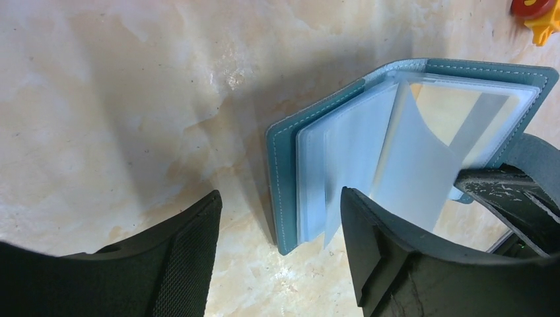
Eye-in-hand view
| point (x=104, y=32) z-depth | 107 millimeters |
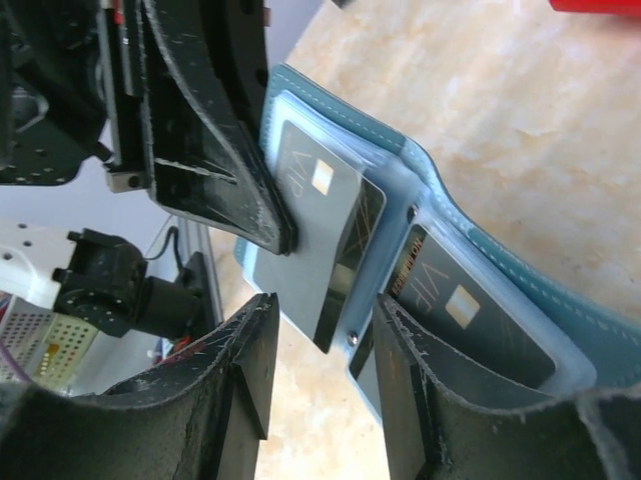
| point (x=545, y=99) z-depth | 249 millimeters |
